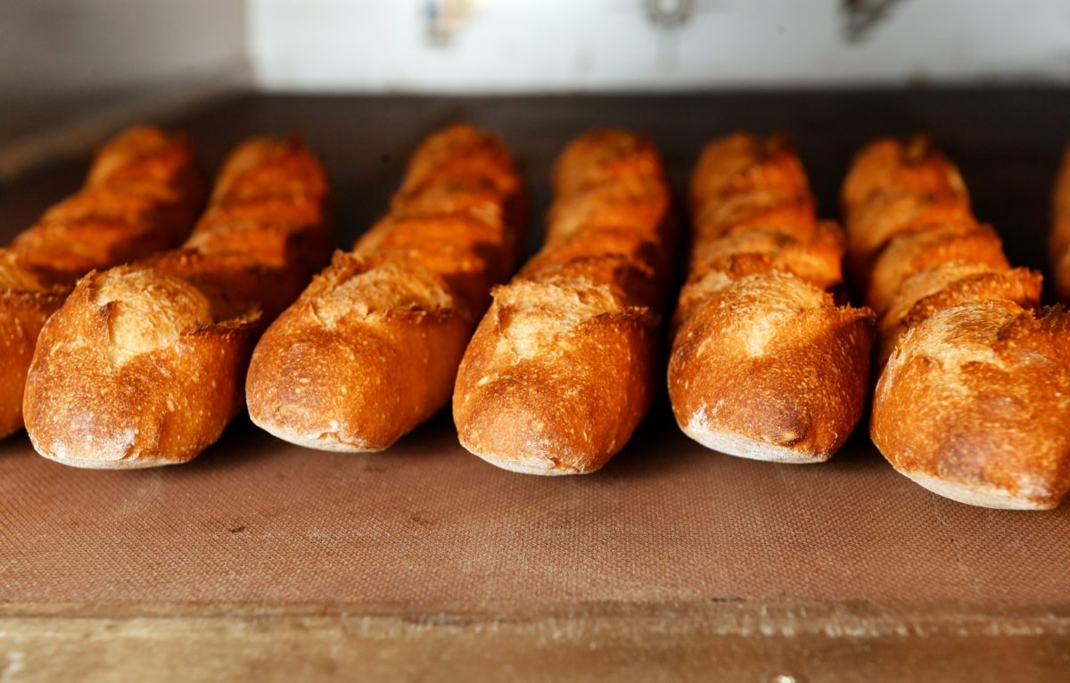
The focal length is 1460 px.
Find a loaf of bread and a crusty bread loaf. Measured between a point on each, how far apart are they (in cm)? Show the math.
Loaf of bread: pixel (576, 320), depth ~ 65.6 cm
Crusty bread loaf: pixel (958, 337), depth ~ 61.3 cm
Gap in the image plane ~ 15.9 cm
Depth gap = 65.6 - 61.3 = 4.3 cm
Total distance = sqrt(gap in the image plane**2 + depth gap**2) = sqrt(15.9**2 + 4.3**2) = 16.5 cm
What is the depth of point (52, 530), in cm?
62.4
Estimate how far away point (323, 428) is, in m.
0.638
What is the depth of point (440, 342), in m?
0.688
